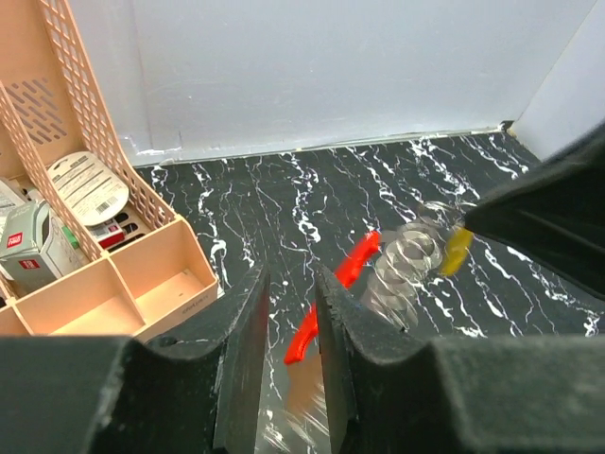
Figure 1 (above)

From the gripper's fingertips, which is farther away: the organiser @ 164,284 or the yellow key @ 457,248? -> organiser
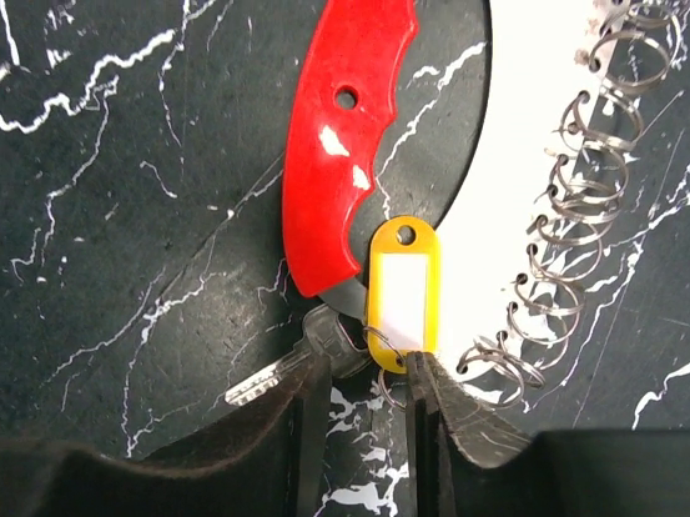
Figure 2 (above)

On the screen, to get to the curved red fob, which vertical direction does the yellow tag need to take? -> up
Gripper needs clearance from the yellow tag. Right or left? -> left
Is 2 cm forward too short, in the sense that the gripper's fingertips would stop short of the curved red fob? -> Yes.
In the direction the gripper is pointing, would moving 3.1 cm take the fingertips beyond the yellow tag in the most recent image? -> Yes.
